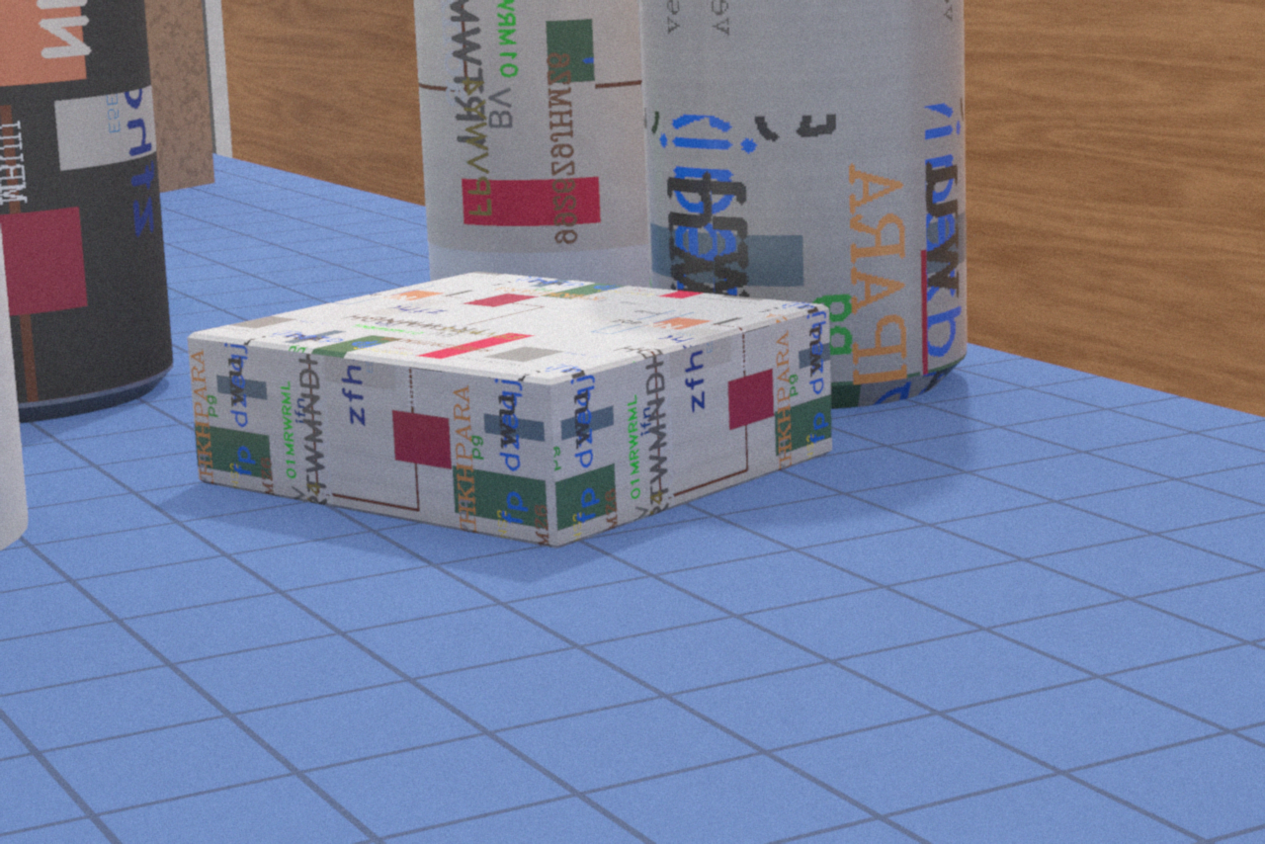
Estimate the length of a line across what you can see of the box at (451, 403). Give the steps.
Actual size ~ 11.7 cm
Edge pixels: (191, 378), (831, 440)
Apparent size = sqrt((831 - 191)**2 + (440 - 378)**2) = 643 px
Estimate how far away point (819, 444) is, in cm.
45.4
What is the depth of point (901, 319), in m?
0.490
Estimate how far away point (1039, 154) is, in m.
0.962
